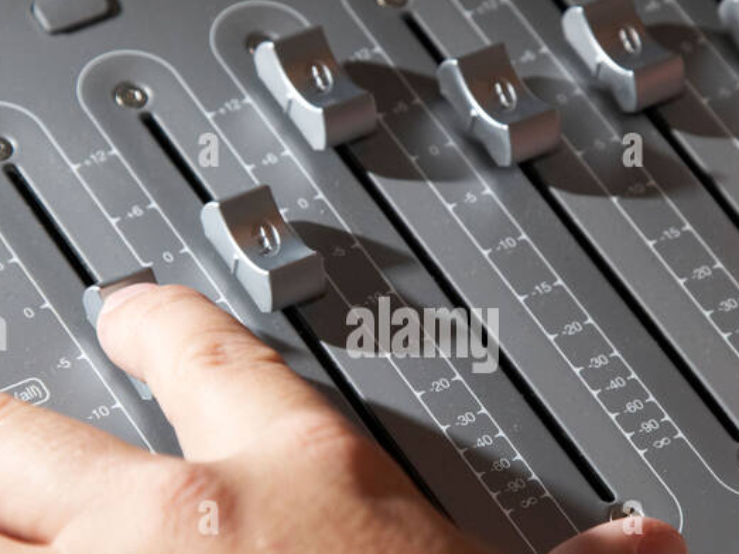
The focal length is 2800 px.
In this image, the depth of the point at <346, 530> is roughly 42.4cm.
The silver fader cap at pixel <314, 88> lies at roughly 48.3cm from the camera.
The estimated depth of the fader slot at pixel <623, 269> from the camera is 47.9cm.
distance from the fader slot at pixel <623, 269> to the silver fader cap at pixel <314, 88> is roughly 6.2cm
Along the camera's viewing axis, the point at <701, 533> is 45.8cm out.
